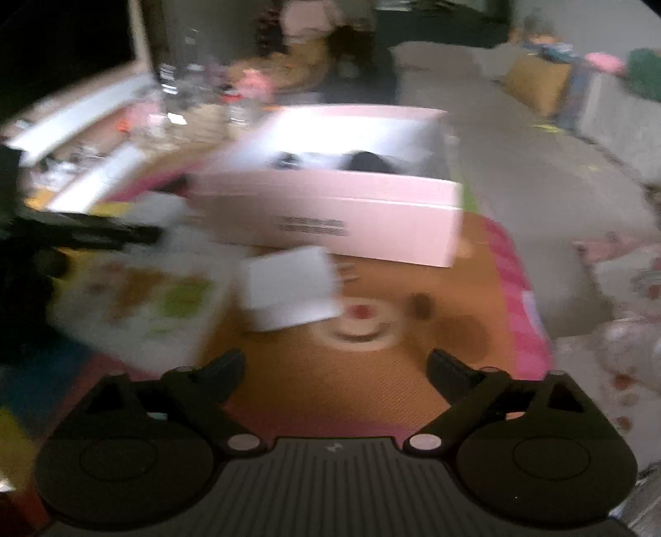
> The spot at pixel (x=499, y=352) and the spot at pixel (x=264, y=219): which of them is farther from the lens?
the spot at pixel (x=264, y=219)
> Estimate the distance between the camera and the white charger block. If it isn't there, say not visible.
around 18.2 cm
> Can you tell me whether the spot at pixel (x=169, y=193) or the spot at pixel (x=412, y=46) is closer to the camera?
the spot at pixel (x=169, y=193)
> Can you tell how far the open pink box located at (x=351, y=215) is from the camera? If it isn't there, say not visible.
around 20.7 cm
